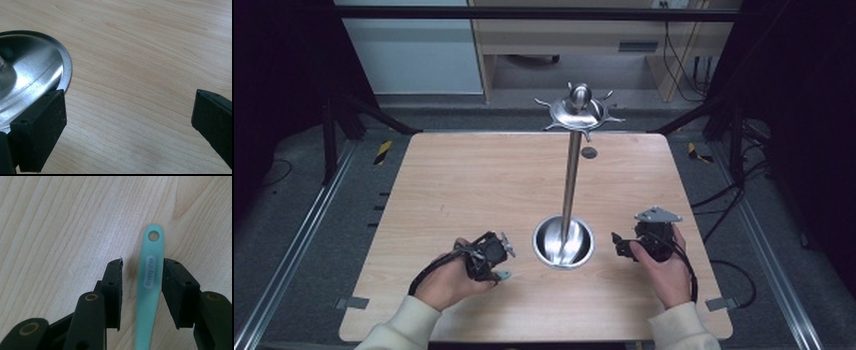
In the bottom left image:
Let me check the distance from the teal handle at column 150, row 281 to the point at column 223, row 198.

3.1 inches

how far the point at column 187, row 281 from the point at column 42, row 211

4.8 inches

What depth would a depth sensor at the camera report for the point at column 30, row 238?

5.3 inches

